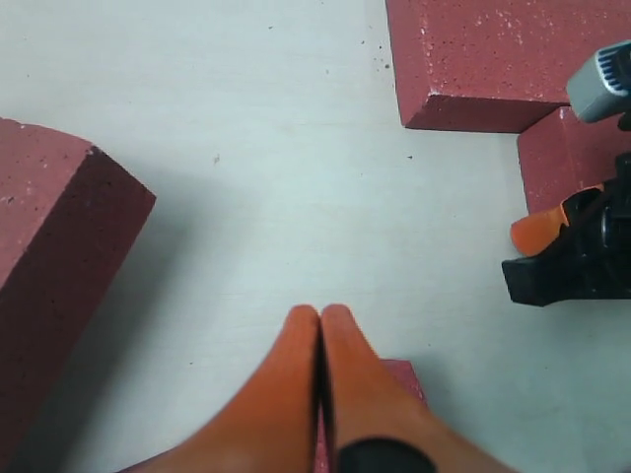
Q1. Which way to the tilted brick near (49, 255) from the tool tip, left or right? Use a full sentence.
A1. In this image, the tilted brick near (49, 255) sits on the gripper's left.

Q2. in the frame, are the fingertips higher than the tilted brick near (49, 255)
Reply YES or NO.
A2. NO.

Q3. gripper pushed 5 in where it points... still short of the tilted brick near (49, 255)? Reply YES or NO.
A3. NO

